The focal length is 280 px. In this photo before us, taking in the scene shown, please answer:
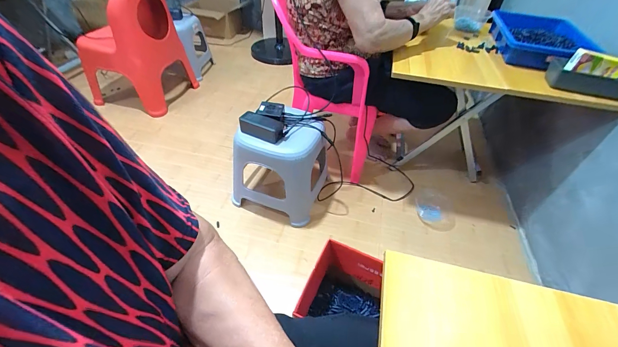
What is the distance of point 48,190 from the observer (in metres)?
0.149

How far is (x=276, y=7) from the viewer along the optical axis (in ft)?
2.684

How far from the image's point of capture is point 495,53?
3.041 ft

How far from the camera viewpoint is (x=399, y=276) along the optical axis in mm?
377

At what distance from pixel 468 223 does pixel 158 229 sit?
1089 millimetres

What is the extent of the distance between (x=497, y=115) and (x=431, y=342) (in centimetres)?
116.7

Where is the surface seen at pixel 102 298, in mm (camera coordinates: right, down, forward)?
(-135, 81, 182)

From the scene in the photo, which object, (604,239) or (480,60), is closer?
(604,239)

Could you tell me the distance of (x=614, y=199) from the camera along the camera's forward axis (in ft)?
2.382

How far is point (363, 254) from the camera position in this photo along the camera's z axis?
2.313 ft

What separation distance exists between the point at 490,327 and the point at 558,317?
79mm

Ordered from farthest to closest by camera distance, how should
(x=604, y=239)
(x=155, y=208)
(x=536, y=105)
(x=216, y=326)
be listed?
(x=536, y=105) > (x=604, y=239) > (x=216, y=326) > (x=155, y=208)

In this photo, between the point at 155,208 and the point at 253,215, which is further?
the point at 253,215

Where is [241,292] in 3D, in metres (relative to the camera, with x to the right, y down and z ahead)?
(-0.065, 0.114, 0.268)

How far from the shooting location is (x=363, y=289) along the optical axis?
78.1 centimetres

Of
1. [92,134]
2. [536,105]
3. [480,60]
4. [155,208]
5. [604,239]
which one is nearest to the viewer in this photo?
[92,134]

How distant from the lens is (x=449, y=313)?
0.374 metres

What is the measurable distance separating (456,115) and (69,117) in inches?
41.48

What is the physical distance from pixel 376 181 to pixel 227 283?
0.994 metres

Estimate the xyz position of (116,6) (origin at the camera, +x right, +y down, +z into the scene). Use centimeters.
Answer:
(-82.1, -71.3, 119.3)

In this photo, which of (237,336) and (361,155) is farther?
(361,155)

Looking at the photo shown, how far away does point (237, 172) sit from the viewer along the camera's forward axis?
950mm

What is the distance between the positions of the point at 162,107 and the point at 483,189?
1541 mm
